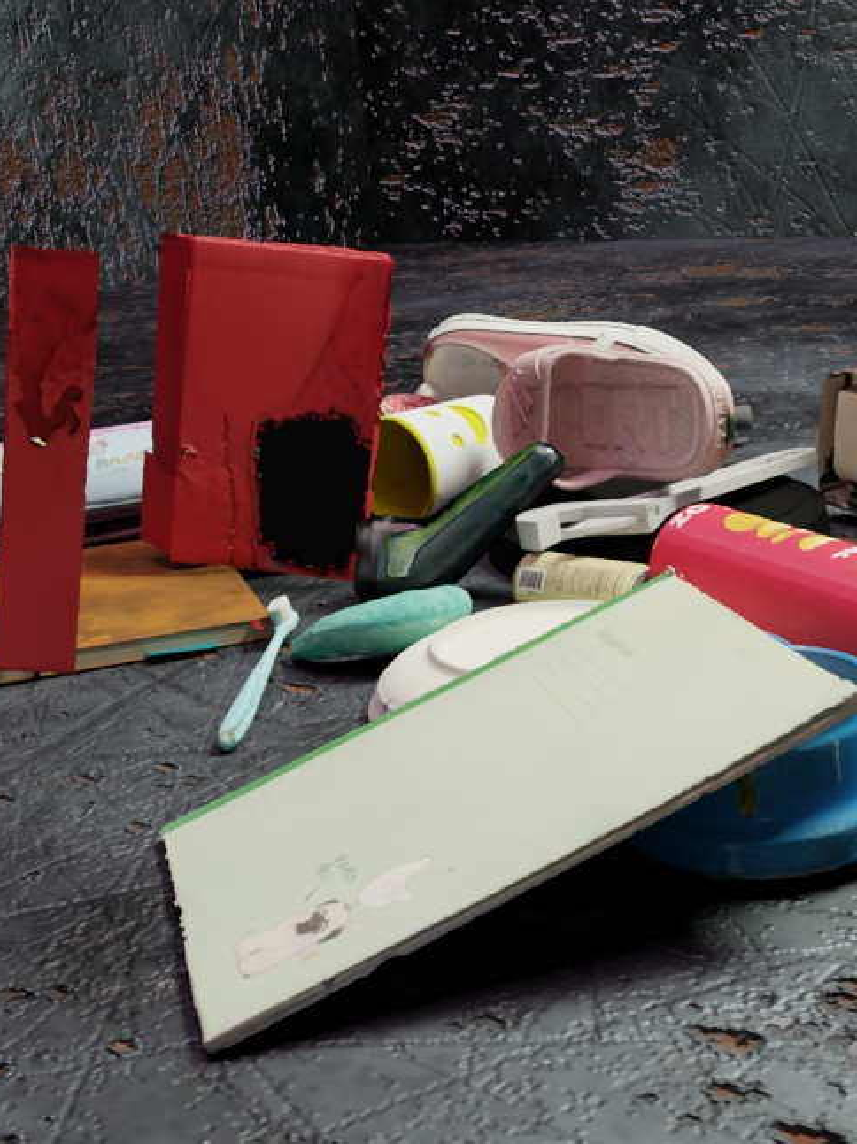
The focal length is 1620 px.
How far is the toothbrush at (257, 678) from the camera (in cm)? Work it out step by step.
Edges: (289, 597), (226, 753)
Physical size parallel to the image plane: about 9.0 cm
Size in the image = sqrt((289 - 226)^2 + (753 - 597)^2) = 168 px
Distance = focal length * physical size / size in the image = 1620 * 9.0 / 168 = 86.8 cm
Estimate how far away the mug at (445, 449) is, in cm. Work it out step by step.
Edges: (374, 459), (504, 459)
Physical size parallel to the image plane: about 9.6 cm
Size in the image = 504 - 374 = 130 px
Distance = focal length * physical size / size in the image = 1620 * 9.6 / 130 = 119.6 cm
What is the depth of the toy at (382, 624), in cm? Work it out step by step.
Edges: (291, 650), (472, 604)
Physical size parallel to the image plane: about 10.4 cm
Size in the image = sqrt((472 - 291)^2 + (650 - 604)^2) = 187 px
Distance = focal length * physical size / size in the image = 1620 * 10.4 / 187 = 90.1 cm
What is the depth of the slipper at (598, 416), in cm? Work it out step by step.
Edges: (491, 418), (731, 416)
Physical size parallel to the image plane: about 15.5 cm
Size in the image = sqrt((731 - 491)^2 + (418 - 416)^2) = 240 px
Distance = focal length * physical size / size in the image = 1620 * 15.5 / 240 = 104.6 cm
